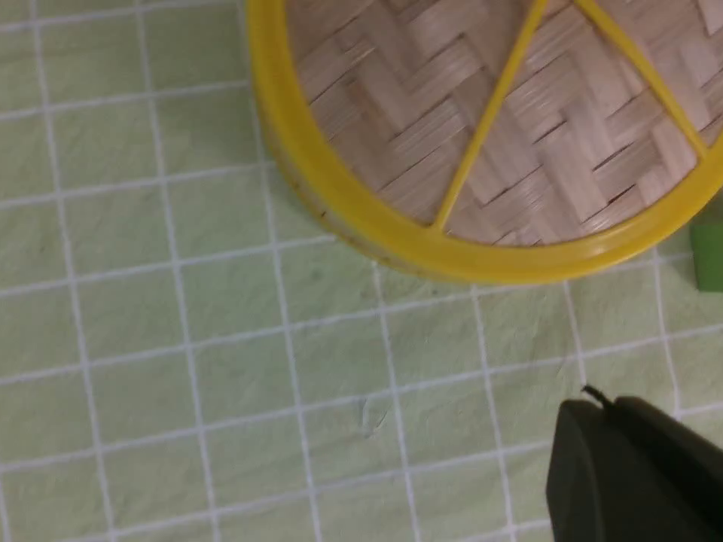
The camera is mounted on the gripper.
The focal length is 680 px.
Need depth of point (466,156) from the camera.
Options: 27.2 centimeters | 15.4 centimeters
27.2 centimeters
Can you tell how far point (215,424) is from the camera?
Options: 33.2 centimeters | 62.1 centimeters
33.2 centimeters
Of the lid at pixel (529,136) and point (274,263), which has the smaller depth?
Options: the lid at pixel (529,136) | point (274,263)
the lid at pixel (529,136)
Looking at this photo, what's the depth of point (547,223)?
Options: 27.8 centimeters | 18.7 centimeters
27.8 centimeters
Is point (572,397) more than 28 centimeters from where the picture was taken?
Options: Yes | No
Yes
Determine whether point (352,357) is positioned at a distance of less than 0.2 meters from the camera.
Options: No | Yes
No
